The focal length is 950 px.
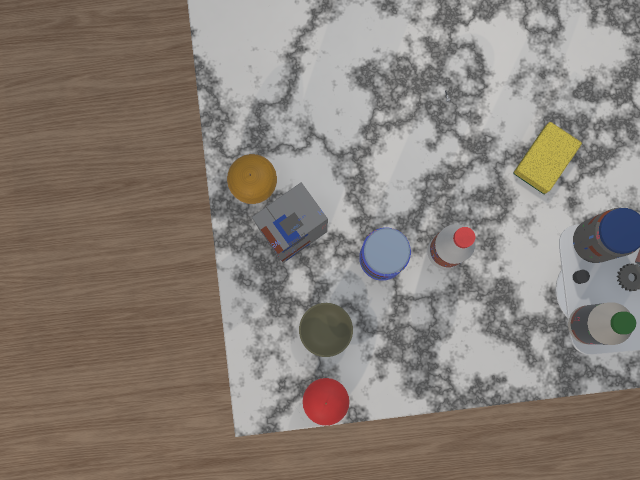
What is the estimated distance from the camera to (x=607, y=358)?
5.220 ft

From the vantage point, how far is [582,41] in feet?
5.406

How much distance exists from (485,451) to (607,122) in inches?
35.58

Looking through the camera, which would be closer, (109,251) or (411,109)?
(411,109)

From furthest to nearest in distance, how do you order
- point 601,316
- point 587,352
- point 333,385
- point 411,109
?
point 411,109, point 333,385, point 587,352, point 601,316

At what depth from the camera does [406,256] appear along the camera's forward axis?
1.476 meters

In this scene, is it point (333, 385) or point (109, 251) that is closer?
point (333, 385)

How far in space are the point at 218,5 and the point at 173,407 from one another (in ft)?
3.248

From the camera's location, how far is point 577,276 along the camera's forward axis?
140.4cm

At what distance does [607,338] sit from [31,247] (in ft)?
4.775

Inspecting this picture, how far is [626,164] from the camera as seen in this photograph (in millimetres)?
1625

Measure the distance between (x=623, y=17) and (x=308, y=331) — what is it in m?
0.771

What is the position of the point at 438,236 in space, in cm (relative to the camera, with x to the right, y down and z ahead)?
(18.4, -0.5, 147.4)

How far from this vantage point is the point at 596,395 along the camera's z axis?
2.215m

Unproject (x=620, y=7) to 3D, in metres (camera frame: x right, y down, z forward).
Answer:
(0.523, -0.405, 1.654)

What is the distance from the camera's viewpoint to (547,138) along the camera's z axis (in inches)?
62.66

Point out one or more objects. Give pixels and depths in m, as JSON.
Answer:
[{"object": "gear", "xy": [625, 279], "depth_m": 1.415}, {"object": "bottle", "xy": [601, 324], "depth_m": 1.278}]

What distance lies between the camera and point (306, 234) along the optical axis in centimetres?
144.2
